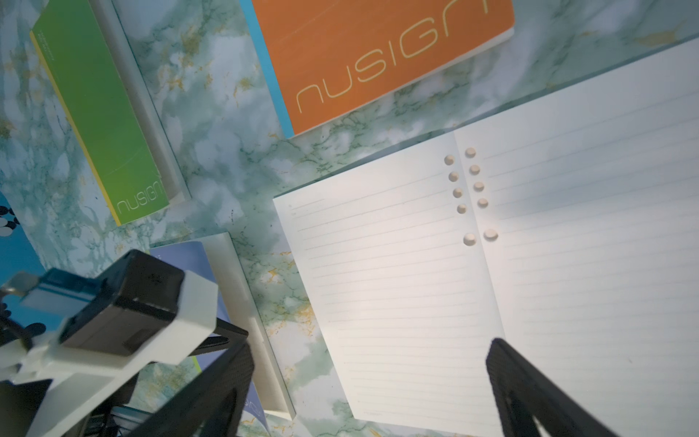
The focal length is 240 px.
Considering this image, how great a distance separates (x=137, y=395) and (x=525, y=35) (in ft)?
2.093

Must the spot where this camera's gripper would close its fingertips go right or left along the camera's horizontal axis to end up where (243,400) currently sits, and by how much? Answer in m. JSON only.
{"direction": "left", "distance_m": 0.041}

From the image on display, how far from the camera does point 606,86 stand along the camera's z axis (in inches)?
4.49

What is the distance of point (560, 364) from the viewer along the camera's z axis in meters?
0.151

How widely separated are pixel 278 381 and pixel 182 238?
0.565 feet

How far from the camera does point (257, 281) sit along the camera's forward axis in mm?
231

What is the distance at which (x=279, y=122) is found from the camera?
0.589 feet

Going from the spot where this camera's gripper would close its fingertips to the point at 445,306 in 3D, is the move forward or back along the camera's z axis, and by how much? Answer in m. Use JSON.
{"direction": "forward", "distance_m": 0.073}

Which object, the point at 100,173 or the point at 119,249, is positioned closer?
the point at 100,173

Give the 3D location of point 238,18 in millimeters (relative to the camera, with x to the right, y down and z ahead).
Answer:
(-86, -130, 173)

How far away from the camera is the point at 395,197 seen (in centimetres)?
16.2

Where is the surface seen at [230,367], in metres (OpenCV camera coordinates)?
(-0.042, 0.046, 0.079)

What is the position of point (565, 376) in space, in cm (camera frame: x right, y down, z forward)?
(12.8, 9.4, 15.2)

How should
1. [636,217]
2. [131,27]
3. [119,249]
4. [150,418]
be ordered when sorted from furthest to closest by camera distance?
1. [119,249]
2. [131,27]
3. [636,217]
4. [150,418]

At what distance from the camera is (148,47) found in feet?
0.689

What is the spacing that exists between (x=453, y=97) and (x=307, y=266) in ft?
0.505

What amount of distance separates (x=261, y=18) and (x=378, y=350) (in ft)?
0.796

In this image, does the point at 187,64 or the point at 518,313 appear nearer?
the point at 518,313

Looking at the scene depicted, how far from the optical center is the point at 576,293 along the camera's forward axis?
0.139 metres

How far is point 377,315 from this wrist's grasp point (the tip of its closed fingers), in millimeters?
99

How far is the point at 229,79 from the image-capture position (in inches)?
7.40

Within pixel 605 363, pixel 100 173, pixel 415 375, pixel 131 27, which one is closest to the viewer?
pixel 605 363

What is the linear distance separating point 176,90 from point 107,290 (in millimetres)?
172

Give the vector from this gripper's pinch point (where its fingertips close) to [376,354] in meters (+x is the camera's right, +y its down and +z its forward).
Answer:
(0.013, 0.056, 0.105)

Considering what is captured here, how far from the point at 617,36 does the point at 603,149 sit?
4.7cm

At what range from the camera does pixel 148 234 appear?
0.911ft
